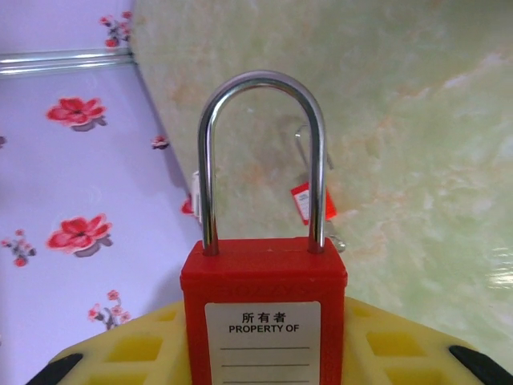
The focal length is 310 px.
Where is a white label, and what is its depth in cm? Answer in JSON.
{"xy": [260, 342], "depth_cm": 7.4}
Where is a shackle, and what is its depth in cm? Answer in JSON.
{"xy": [255, 79], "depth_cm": 6.7}
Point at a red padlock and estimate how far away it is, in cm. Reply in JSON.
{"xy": [264, 298], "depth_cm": 7.1}
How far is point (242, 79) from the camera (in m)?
0.07
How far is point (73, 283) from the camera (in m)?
0.61
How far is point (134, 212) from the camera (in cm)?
69.9
